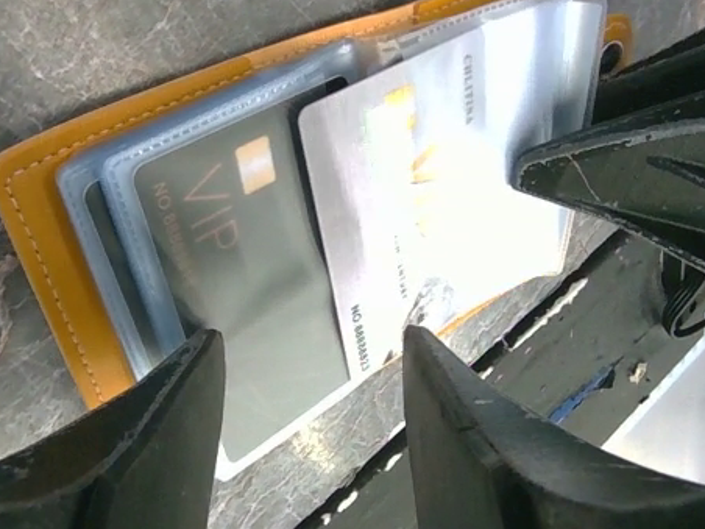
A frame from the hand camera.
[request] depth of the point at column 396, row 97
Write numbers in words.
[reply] sixteen centimetres
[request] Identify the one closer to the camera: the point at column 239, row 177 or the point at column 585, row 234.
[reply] the point at column 239, row 177
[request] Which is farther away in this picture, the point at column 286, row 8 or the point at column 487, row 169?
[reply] the point at column 487, row 169
